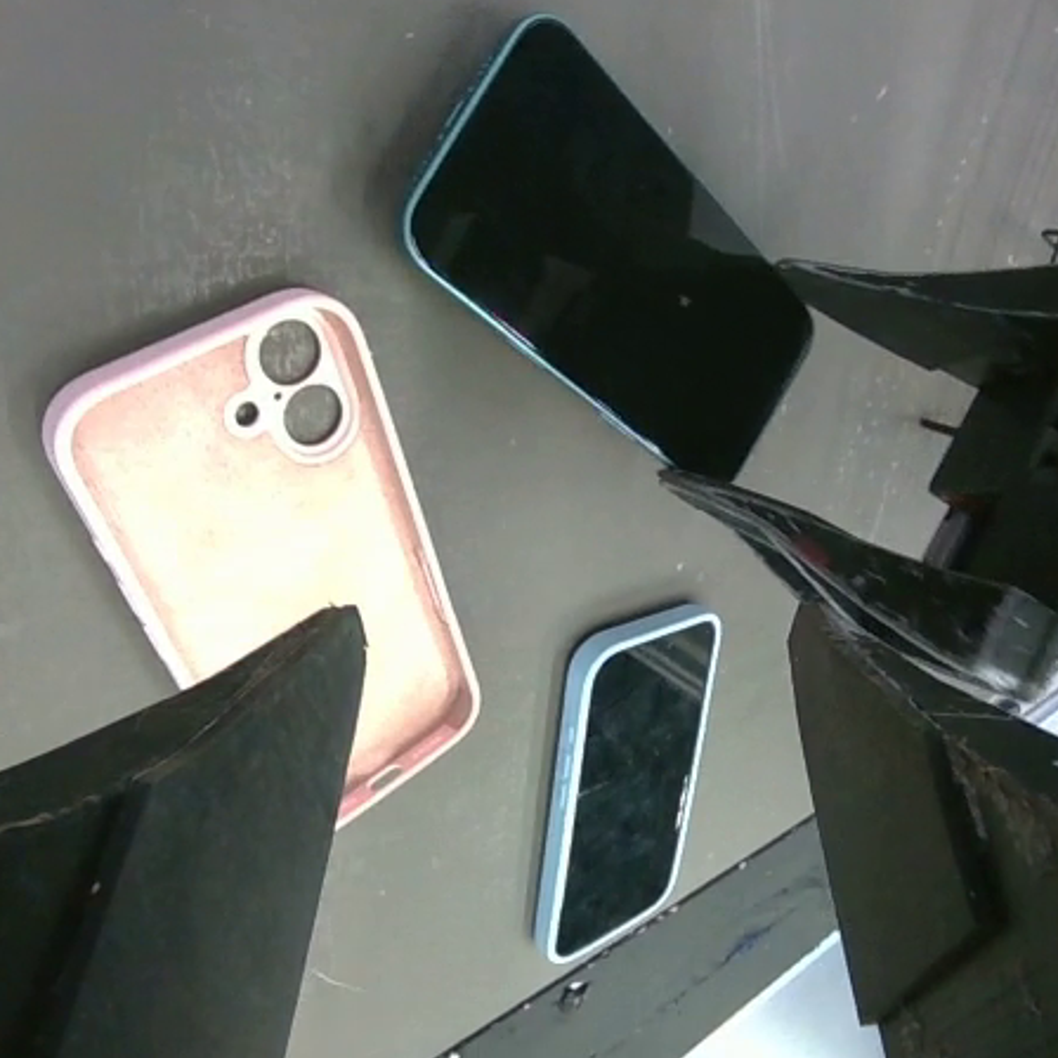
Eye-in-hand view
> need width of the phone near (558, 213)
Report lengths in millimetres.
~73 mm
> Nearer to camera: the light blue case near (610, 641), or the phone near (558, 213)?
the phone
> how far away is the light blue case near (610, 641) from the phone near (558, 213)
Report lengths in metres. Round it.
~0.16 m
